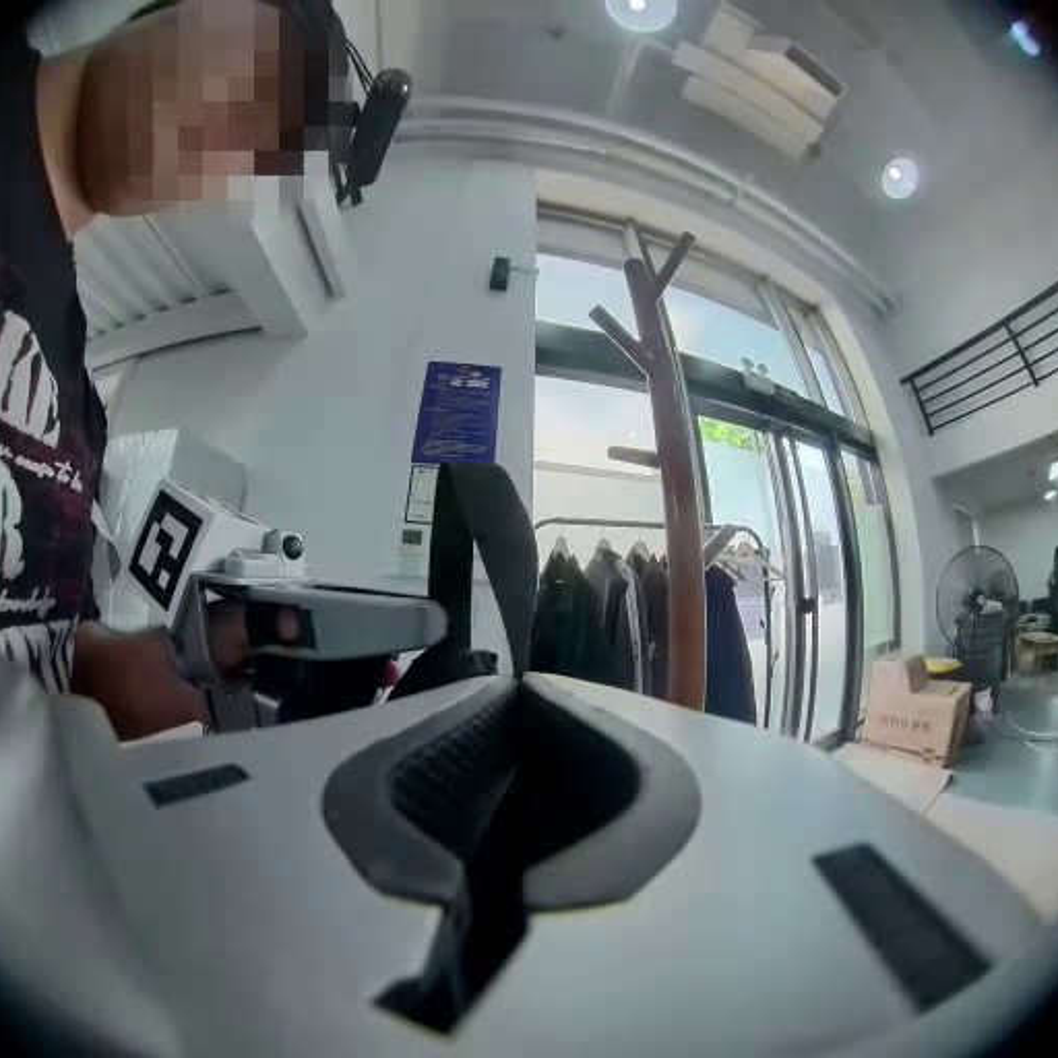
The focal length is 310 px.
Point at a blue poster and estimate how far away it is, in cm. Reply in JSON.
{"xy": [461, 395], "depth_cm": 113.5}
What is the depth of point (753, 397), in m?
1.778
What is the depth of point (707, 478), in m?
1.656
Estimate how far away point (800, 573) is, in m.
1.603
